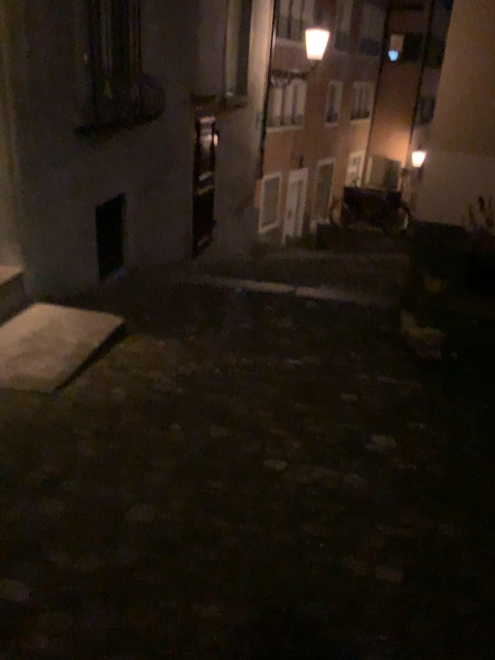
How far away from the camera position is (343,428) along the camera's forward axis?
2693 millimetres

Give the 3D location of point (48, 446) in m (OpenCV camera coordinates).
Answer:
(-0.81, 0.50, 2.26)

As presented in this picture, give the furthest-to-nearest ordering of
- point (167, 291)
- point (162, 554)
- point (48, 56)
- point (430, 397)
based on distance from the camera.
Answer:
point (167, 291) > point (48, 56) > point (430, 397) > point (162, 554)

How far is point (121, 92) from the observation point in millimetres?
4336

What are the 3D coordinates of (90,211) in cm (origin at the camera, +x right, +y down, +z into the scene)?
(-124, -88, 440)

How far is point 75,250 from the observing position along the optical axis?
165 inches

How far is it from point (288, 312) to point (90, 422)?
2.41 meters

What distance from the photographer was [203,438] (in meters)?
2.47

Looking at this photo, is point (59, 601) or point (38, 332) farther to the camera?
point (38, 332)

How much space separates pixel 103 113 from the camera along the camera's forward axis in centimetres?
421

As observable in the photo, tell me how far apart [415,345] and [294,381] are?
3.72 ft

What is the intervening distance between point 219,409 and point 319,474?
0.67 meters

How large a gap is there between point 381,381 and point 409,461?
0.88 metres

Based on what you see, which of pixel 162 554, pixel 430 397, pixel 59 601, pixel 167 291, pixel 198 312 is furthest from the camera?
pixel 167 291

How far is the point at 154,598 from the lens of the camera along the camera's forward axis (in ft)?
5.20

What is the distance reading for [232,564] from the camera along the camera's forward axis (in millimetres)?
1739

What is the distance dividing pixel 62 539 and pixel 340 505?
1002 millimetres

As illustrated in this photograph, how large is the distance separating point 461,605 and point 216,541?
0.78 metres

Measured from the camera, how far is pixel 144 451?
90.9 inches

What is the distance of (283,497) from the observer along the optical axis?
210 cm

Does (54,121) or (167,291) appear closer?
(54,121)

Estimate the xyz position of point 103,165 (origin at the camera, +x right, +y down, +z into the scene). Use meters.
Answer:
(-1.18, -1.29, 4.54)

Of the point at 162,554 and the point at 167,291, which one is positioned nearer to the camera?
the point at 162,554
